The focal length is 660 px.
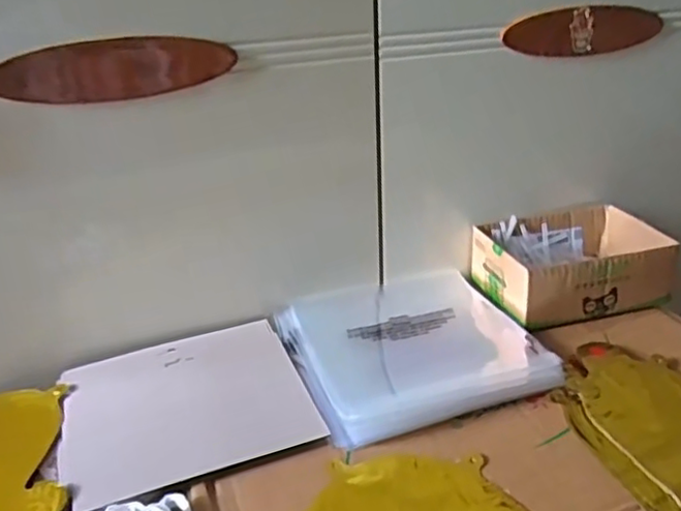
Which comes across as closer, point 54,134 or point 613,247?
point 54,134

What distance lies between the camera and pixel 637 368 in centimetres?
58.9

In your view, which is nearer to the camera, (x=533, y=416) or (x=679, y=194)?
(x=533, y=416)

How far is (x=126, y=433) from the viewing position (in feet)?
1.810

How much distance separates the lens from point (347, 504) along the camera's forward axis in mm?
474

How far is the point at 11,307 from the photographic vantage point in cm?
62.9

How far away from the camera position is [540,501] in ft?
1.536

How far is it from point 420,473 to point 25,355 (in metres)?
0.392

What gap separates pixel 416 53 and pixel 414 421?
1.165 ft

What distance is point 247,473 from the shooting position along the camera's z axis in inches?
20.17

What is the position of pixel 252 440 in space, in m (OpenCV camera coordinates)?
(-0.072, 0.152, 0.545)

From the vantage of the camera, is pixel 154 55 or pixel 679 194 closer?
pixel 154 55

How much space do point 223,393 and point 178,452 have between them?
0.072m

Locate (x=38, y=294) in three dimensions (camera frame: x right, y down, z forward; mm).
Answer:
(-286, 37, 642)

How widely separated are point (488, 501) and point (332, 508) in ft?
0.370

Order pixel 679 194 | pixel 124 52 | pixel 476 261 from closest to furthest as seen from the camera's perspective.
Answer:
pixel 124 52
pixel 476 261
pixel 679 194

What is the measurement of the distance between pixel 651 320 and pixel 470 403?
251mm

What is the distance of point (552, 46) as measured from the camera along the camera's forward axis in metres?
0.675

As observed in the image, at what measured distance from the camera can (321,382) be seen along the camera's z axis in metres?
0.588

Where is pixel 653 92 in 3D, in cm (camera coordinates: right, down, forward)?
(38.3, -19.9, 77.9)

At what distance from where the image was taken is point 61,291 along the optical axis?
654mm

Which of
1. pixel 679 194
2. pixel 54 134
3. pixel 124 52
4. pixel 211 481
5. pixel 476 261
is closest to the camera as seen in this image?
pixel 211 481

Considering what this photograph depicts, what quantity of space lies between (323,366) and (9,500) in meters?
0.264
